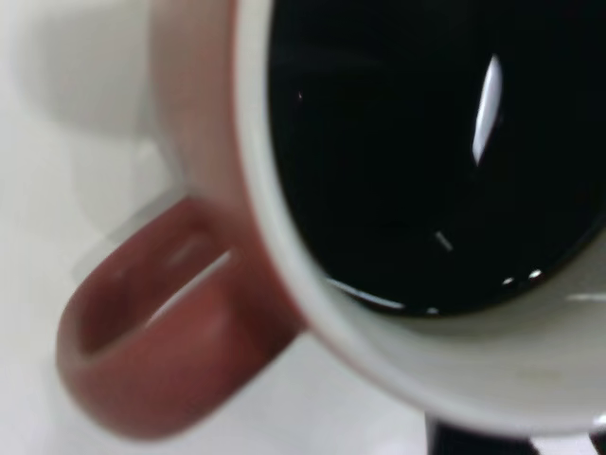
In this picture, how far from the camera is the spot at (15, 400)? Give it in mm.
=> Depth: 161 millimetres.
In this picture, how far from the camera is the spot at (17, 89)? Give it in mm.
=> Depth: 142 millimetres.
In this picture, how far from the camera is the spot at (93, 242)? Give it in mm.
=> Depth: 155 millimetres.
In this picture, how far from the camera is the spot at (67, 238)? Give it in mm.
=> Depth: 153 millimetres.
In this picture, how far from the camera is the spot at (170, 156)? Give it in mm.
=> Depth: 156 millimetres.
